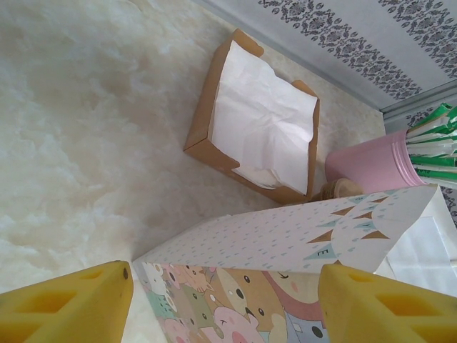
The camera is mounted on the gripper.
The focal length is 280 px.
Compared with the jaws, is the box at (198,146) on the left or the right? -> Left
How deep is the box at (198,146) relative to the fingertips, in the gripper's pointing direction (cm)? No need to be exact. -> 27 cm
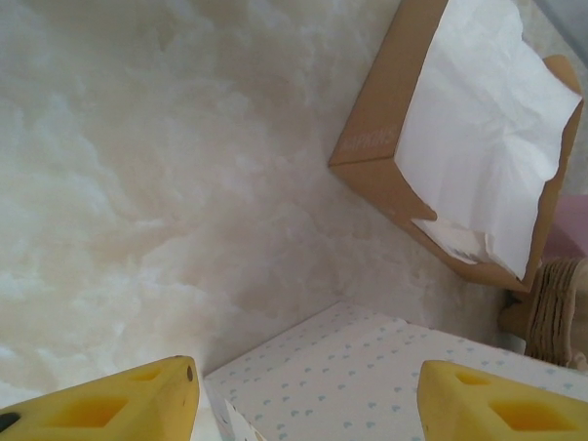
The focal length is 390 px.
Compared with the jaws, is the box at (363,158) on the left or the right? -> Right
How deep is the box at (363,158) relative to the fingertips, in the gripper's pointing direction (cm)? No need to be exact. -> 17 cm
